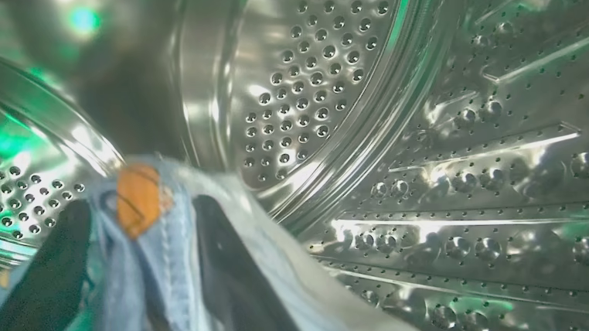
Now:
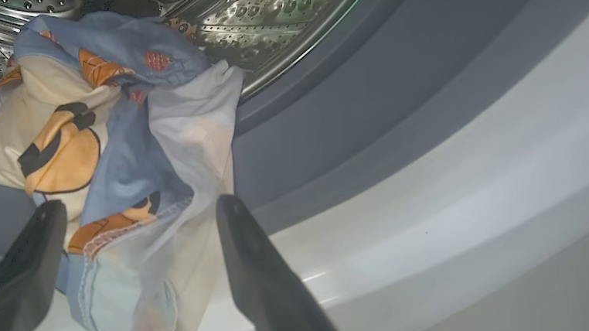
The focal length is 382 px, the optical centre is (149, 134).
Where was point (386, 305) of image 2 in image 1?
out of view
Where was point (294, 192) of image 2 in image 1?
out of view
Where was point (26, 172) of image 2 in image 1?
out of view
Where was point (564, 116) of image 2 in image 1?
out of view
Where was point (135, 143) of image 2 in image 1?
out of view
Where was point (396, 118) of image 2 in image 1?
out of view
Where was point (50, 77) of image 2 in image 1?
out of view
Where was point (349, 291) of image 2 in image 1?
out of view
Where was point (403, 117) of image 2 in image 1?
out of view
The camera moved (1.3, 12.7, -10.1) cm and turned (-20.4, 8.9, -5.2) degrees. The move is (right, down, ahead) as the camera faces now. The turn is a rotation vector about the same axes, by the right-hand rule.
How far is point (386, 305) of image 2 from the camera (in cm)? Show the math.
In image 1: out of view, so can't triangulate
Depth ~ 21.7 cm
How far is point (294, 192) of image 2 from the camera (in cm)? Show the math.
In image 1: out of view, so can't triangulate
Depth ~ 16.2 cm
